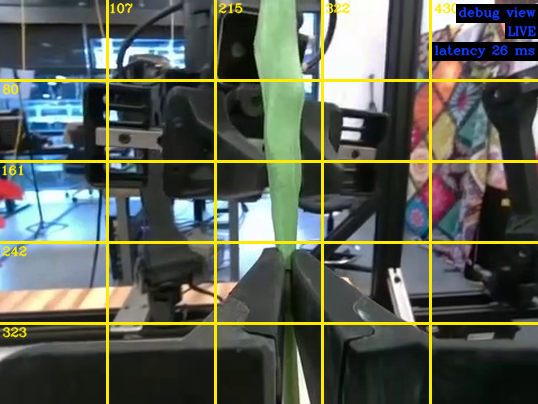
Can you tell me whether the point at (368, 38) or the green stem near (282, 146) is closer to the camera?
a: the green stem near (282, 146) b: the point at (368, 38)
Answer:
a
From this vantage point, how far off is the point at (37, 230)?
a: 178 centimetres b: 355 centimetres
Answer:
b
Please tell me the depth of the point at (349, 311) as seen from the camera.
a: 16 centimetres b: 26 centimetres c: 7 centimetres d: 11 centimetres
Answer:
c
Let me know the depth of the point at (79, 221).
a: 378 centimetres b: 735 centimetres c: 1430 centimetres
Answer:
a
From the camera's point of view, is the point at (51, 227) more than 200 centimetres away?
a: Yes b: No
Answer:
a
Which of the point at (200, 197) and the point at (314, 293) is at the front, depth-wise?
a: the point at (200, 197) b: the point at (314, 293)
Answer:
b
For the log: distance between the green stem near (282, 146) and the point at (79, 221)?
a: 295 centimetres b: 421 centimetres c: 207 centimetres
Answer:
b
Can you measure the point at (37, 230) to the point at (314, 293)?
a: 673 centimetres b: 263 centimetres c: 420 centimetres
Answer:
c
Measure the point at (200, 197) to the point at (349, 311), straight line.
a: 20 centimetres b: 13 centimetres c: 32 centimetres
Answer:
b
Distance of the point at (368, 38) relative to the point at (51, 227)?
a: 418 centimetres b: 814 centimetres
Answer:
a
